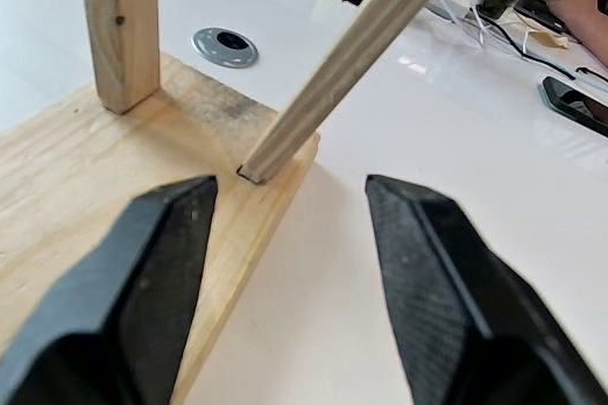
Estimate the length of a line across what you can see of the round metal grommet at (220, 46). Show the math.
True size ≈ 5.9 cm
Endpoints: (192, 39), (257, 56)
Apparent size = sqrt((257 - 192)^2 + (56 - 39)^2) = 67 px
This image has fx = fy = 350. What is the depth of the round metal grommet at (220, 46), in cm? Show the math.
Depth = focal length * true size / apparent size = 350 * 5.9 / 67 = 30.8 cm
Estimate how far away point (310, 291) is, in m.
0.190
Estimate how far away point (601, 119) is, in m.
0.461
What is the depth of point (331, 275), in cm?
20.0
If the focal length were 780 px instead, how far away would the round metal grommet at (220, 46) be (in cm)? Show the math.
Depth = focal length * true size / apparent size = 780 * 5.9 / 67 = 68.7 cm
